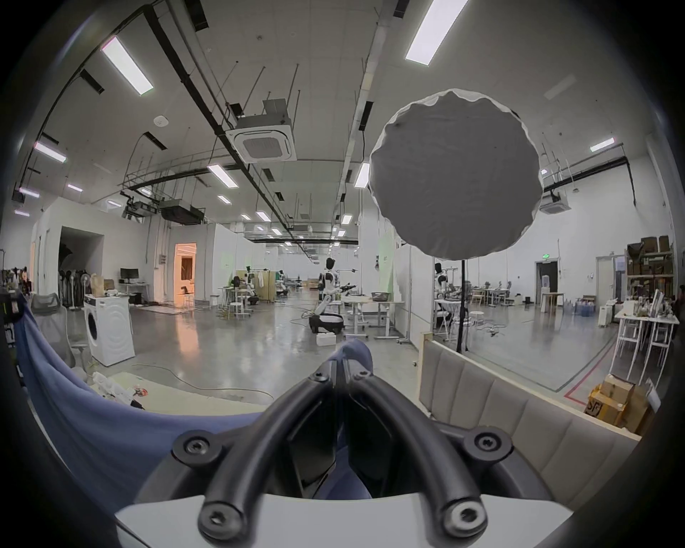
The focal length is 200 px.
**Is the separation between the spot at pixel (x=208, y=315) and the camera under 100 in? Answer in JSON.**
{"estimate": false}

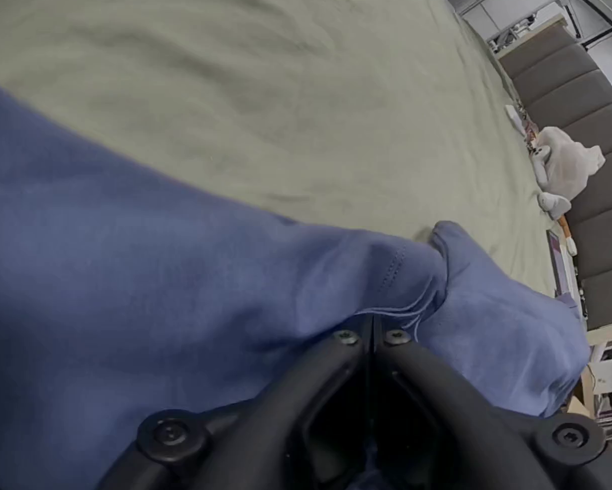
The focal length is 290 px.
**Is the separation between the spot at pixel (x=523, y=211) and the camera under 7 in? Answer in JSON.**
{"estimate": false}

